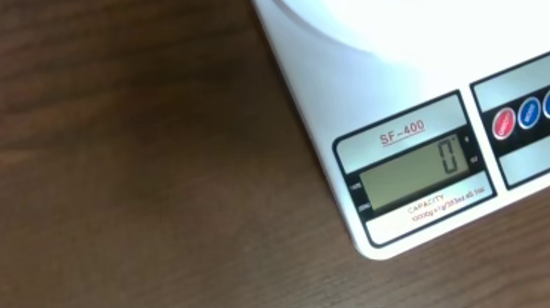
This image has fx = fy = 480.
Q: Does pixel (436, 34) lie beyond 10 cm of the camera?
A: Yes.
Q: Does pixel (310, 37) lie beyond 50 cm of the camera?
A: No.
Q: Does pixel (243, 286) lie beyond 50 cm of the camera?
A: No.
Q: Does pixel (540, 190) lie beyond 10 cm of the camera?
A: Yes.
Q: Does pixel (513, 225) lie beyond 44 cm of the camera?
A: No.
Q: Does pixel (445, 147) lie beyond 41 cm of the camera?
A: No.
